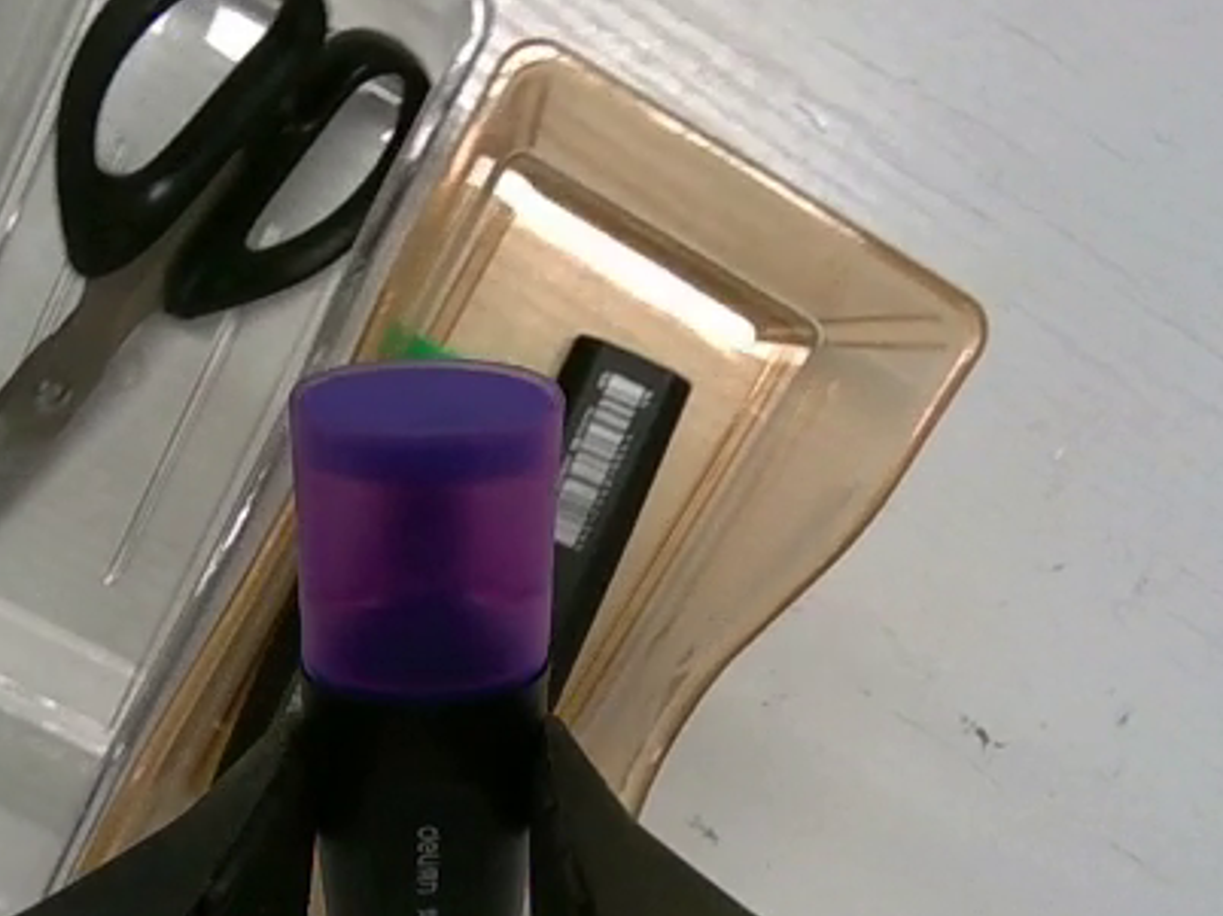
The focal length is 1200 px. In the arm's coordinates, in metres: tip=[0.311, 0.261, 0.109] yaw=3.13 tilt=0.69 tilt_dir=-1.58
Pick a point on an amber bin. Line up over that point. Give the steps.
Amber bin: at (841, 381)
Going straight down, the gripper lands at: (425, 747)
Gap right in the image ≈ 0.072 m
Gap up in the image ≈ 0.046 m
Image right, in the arm's axes = (cos(yaw), sin(yaw)) = (cos(3.13), sin(3.13)) = (-1.000, 0.012)
Image up, in the arm's axes = (-sin(yaw), cos(yaw)) = (-0.012, -1.000)
Move = gap right × image right + gap up × image up = 0.072 × (-1.000, 0.012) + 0.046 × (-0.012, -1.000) = (-0.073, -0.045) m
Target = tip + move = (0.311, 0.261) + (-0.073, -0.045) = (0.238, 0.216) m
Length of the move = √((-0.073)² + (-0.045)²) = 0.086 m
Lined up already (within 0.02 m)? 0.086 ≥ 0.02, so no
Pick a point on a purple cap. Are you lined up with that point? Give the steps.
Purple cap: at (427, 597)
Going straight down, the gripper lands at: (425, 747)
Gap right in the image ≈ 0.002 m
Gap up in the image ≈ 0.024 m
Image right, in the arm's axes = (cos(yaw), sin(yaw)) = (cos(3.13), sin(3.13)) = (-1.000, 0.012)
Image up, in the arm's axes = (-sin(yaw), cos(yaw)) = (-0.012, -1.000)
Move = gap right × image right + gap up × image up = 0.002 × (-1.000, 0.012) + 0.024 × (-0.012, -1.000) = (-0.002, -0.024) m
Target = tip + move = (0.311, 0.261) + (-0.002, -0.024) = (0.309, 0.237) m
Length of the move = √((-0.002)² + (-0.024)²) = 0.024 m
Lined up (within 0.02 m)? 0.024 ≥ 0.02, so no
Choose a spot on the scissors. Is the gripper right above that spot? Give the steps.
Scissors: at (156, 168)
Going straight down, the gripper lands at: (425, 747)
Gap right in the image ≈ -0.046 m
Gap up in the image ≈ 0.078 m
Image right, in the arm's axes = (cos(yaw), sin(yaw)) = (cos(3.13), sin(3.13)) = (-1.000, 0.012)
Image up, in the arm's axes = (-sin(yaw), cos(yaw)) = (-0.012, -1.000)
Move = gap right × image right + gap up × image up = -0.046 × (-1.000, 0.012) + 0.078 × (-0.012, -1.000) = (0.045, -0.079) m
Target = tip + move = (0.311, 0.261) + (0.045, -0.079) = (0.356, 0.182) m
Length of the move = √(0.045² + (-0.079)²) = 0.091 m
Lined up (within 0.02 m)? 0.091 ≥ 0.02, so no
